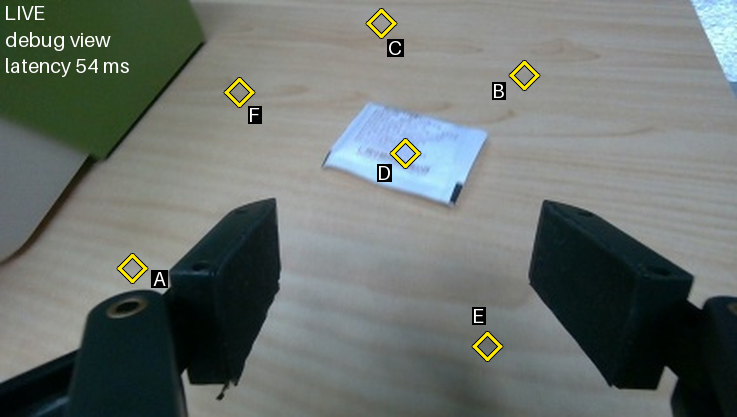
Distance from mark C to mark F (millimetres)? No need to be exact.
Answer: 112
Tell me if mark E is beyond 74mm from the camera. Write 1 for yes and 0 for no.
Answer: 1
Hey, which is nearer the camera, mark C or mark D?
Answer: mark D
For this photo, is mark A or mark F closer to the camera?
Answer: mark A
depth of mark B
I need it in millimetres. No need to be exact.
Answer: 215
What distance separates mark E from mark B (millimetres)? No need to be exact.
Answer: 158
